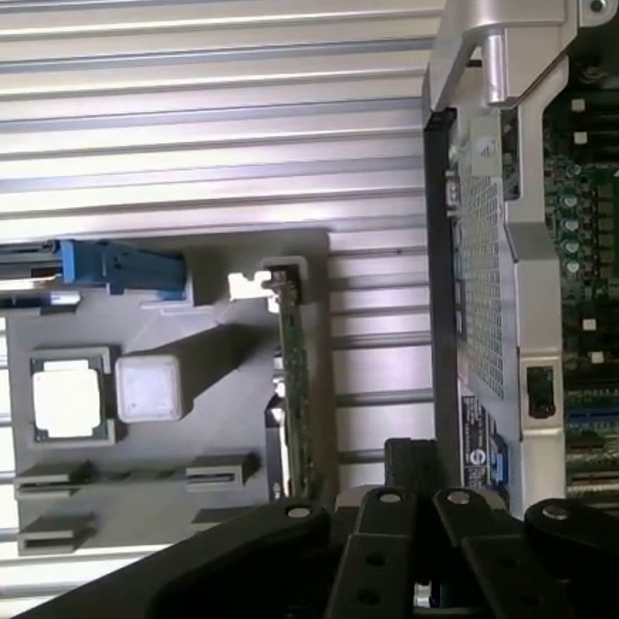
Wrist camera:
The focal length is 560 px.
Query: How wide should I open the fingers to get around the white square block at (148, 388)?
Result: About 27mm.
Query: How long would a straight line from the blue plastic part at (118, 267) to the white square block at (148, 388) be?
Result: About 56mm.
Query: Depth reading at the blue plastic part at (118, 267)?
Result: About 249mm.
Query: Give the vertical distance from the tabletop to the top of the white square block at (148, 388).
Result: About 144mm.
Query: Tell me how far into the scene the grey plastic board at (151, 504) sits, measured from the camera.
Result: About 375mm.
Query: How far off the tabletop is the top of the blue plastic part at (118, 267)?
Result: About 166mm.
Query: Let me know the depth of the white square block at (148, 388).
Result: About 235mm.
